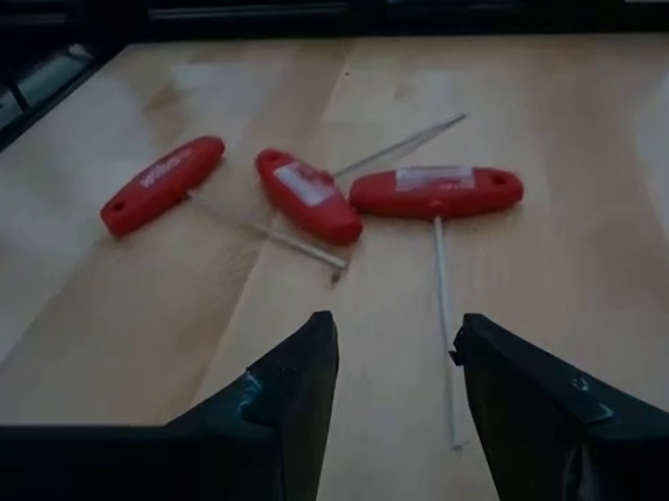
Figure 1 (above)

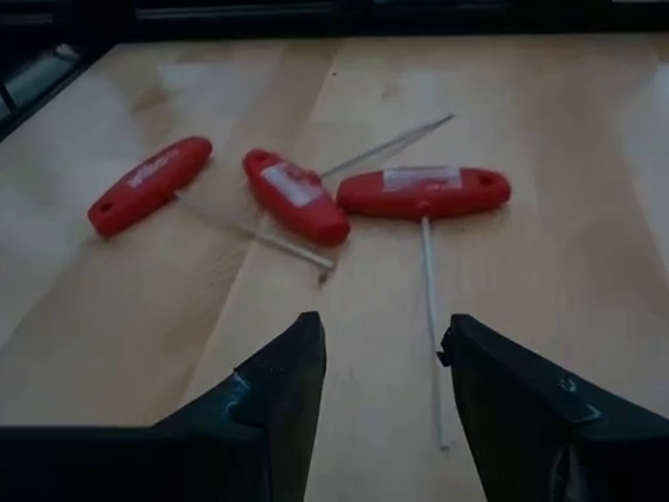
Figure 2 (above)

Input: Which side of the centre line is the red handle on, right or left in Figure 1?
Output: left
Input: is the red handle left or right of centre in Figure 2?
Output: left
